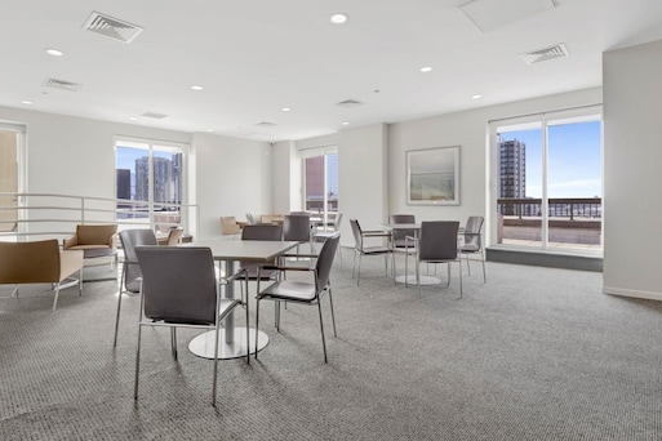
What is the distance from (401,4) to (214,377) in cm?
312

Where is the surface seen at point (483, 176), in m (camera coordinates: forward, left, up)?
(6.93, -2.78, 0.83)

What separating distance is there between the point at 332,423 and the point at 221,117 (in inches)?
258

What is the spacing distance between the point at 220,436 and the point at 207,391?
1.50ft

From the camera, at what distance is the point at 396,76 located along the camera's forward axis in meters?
4.98

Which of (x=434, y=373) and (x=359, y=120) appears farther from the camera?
(x=359, y=120)

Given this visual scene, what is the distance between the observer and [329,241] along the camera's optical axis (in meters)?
2.64

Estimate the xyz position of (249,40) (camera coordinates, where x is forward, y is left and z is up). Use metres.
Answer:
(3.73, 0.84, 1.85)

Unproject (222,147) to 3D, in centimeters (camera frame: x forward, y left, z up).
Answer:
(932, 276, 186)

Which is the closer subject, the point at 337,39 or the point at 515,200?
the point at 337,39

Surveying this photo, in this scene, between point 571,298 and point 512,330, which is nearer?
point 512,330

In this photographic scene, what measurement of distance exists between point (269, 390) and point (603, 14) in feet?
13.7

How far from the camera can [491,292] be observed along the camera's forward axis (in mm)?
4543

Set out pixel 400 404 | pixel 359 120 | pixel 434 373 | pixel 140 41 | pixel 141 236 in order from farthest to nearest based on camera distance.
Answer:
pixel 359 120, pixel 140 41, pixel 141 236, pixel 434 373, pixel 400 404

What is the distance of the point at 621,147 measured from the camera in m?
4.30

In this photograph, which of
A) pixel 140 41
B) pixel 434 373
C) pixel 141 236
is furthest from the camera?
pixel 140 41

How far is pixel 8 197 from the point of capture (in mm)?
6473

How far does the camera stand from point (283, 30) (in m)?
3.52

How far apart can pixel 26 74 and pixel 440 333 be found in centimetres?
576

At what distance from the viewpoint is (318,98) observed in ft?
19.8

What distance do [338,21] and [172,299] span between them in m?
2.80

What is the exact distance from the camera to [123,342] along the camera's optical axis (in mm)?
2911

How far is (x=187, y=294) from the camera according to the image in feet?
6.58
